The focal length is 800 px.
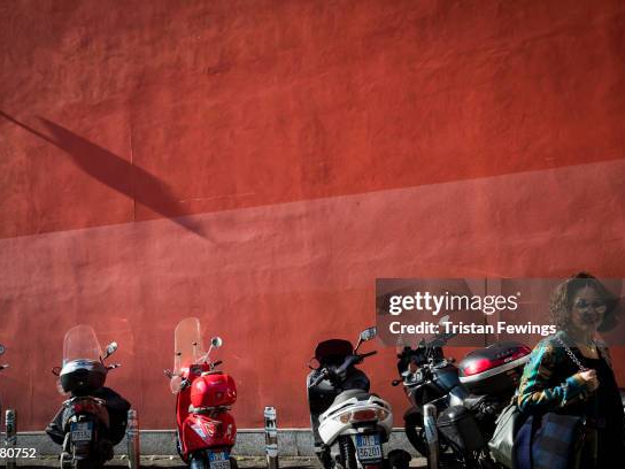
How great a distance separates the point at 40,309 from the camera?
9.47m

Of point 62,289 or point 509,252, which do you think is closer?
point 509,252

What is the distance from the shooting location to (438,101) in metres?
8.07

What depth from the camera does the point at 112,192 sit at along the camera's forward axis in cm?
928

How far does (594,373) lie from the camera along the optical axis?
402 cm

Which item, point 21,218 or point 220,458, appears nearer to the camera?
point 220,458

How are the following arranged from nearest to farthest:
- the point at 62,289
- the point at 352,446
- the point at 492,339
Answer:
the point at 352,446 < the point at 492,339 < the point at 62,289

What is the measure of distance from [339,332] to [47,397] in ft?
12.0

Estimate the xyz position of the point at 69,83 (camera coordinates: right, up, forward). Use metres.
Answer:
(-2.92, 1.81, 9.64)

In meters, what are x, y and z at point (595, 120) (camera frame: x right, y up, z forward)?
(2.66, 1.07, 7.55)

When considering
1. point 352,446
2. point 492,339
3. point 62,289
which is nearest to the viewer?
point 352,446

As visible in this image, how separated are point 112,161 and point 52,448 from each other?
3.35 metres

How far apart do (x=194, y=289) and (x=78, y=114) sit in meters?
2.64

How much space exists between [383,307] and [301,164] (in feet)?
5.72

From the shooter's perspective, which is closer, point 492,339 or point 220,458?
point 220,458

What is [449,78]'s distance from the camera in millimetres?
8039

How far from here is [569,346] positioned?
413 cm

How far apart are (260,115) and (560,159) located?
10.4ft

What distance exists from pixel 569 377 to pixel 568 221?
3720 millimetres

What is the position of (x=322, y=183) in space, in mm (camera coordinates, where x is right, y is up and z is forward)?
(102, 534, 8391)

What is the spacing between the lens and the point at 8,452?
7.23 metres

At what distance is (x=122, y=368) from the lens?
29.4ft

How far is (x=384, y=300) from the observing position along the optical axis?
26.3 ft
